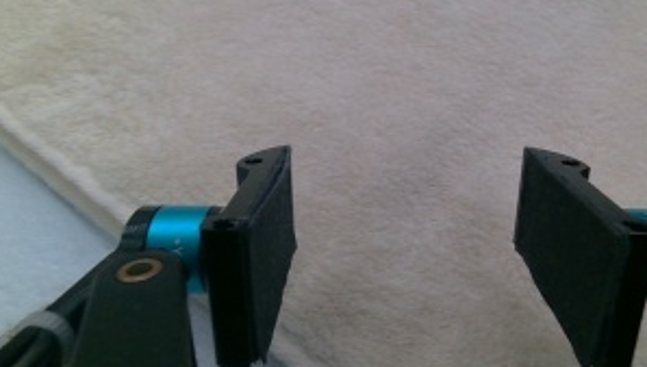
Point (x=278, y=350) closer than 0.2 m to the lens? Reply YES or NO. YES
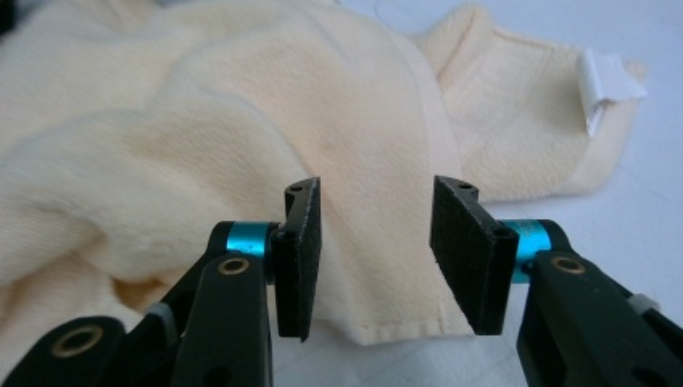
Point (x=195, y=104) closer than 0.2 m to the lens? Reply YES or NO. YES
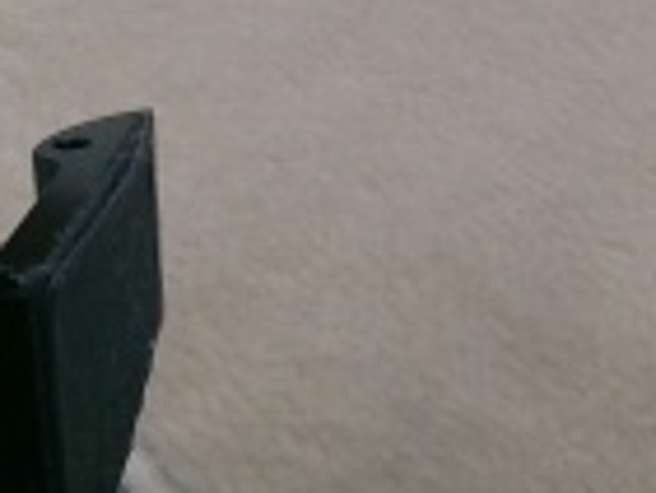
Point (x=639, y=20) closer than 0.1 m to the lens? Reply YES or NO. NO
